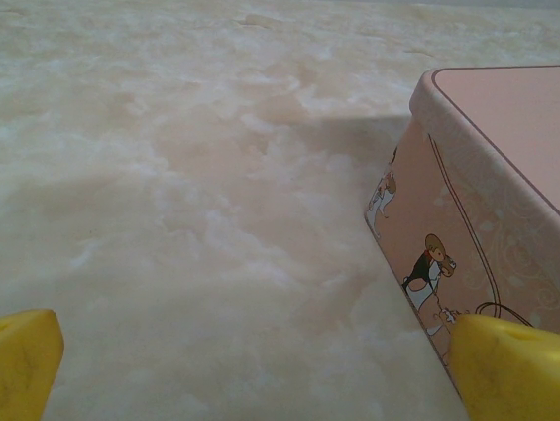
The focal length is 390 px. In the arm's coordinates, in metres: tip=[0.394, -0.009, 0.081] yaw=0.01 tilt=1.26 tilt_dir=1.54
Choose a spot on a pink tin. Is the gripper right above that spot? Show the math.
Pink tin: pixel (471, 211)
Spot straight below the gripper: (231, 418)
Offset right in the image: about 0.079 m
Offset up in the image: about 0.051 m
Image right, in the arm's axes = (cos(yaw), sin(yaw)) = (cos(0.01), sin(0.01)) = (1.000, 0.010)
Image up, in the arm's axes = (-sin(yaw), cos(yaw)) = (-0.010, 1.000)
Move = offset right * image right + offset up * image up = 0.079 * (1.000, 0.010) + 0.051 * (-0.010, 1.000) = (0.078, 0.052) m
Target = tip + move = (0.394, -0.009) + (0.078, 0.052) = (0.472, 0.043) m
Distance to move = sqrt(0.078^2 + 0.052^2) = 0.094 m
Lined up (within 0.02 m)? 0.094 >= 0.02, so no
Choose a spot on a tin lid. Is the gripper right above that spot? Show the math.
Tin lid: pixel (502, 122)
Spot straight below the gripper: (231, 418)
Offset right in the image: about 0.086 m
Offset up in the image: about 0.073 m
Image right, in the arm's axes = (cos(yaw), sin(yaw)) = (cos(0.01), sin(0.01)) = (1.000, 0.010)
Image up, in the arm's axes = (-sin(yaw), cos(yaw)) = (-0.010, 1.000)
Move = offset right * image right + offset up * image up = 0.086 * (1.000, 0.010) + 0.073 * (-0.010, 1.000) = (0.085, 0.074) m
Target = tip + move = (0.394, -0.009) + (0.085, 0.074) = (0.479, 0.065) m
Distance to move = sqrt(0.085^2 + 0.074^2) = 0.113 m
Lined up (within 0.02 m)? 0.113 >= 0.02, so no
